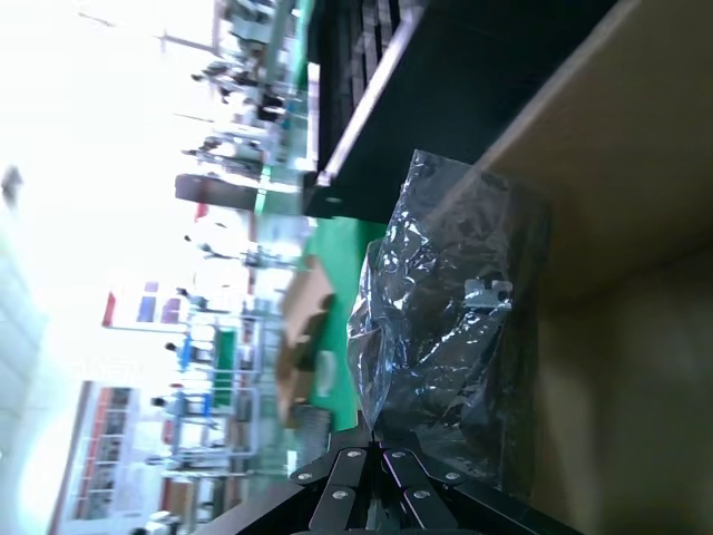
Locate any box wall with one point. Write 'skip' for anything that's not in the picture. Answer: (635,213)
